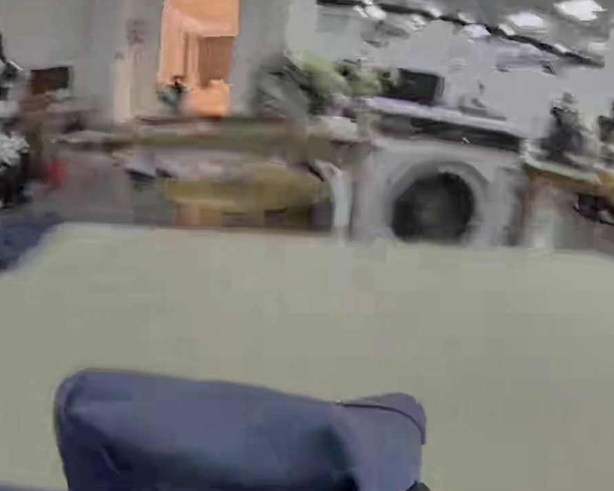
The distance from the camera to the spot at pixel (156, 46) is 5575 millimetres.
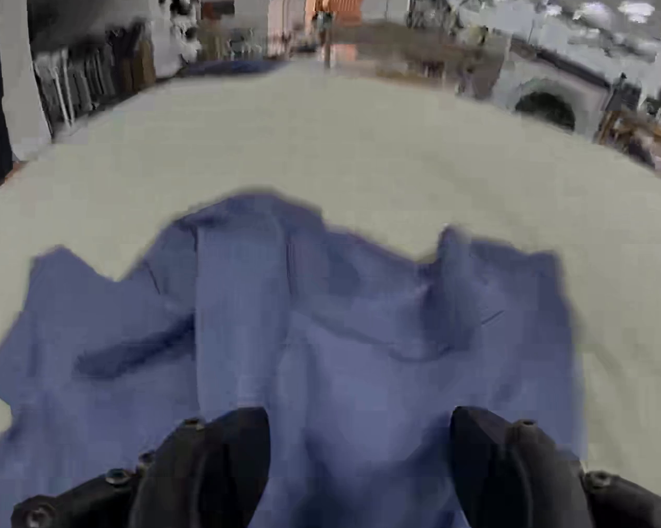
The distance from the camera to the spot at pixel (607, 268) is 228 millimetres.
